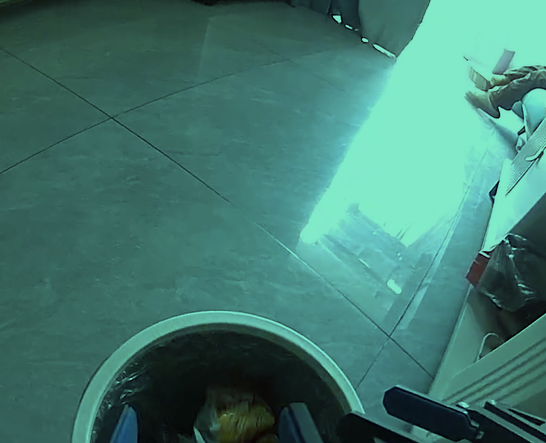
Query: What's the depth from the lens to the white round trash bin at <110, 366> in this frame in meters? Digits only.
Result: 0.273
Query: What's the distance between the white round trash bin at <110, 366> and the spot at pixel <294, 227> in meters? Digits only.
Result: 0.587
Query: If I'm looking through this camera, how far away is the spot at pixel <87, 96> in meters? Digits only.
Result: 0.947
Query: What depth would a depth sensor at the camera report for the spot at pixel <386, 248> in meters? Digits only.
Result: 0.886
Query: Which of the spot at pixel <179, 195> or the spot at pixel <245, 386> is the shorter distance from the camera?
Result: spot at pixel <245, 386>
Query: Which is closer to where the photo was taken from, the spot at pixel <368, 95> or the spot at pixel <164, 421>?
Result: spot at pixel <164, 421>
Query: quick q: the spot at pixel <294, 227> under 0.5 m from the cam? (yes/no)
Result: no
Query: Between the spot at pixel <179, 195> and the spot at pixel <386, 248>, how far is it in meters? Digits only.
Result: 0.465
